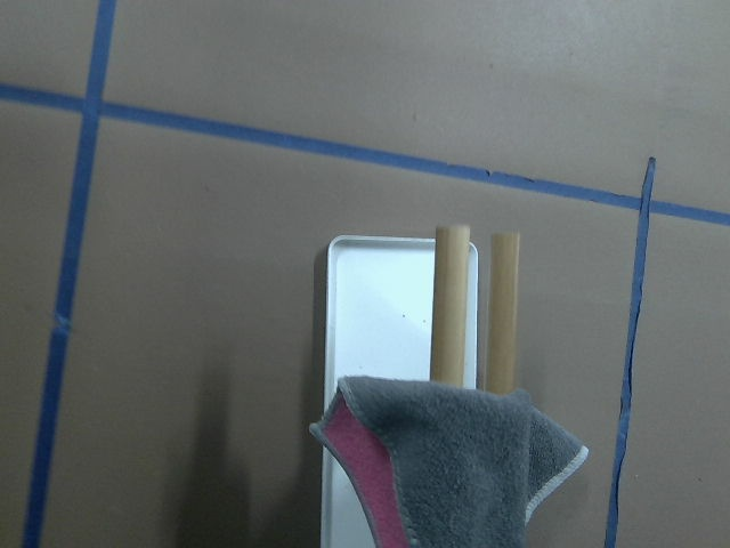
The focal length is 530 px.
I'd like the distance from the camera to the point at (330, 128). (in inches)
14.1
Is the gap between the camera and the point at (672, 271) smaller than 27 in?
Yes.
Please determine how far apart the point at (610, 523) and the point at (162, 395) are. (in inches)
13.6
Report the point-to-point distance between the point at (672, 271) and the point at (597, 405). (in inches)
4.9
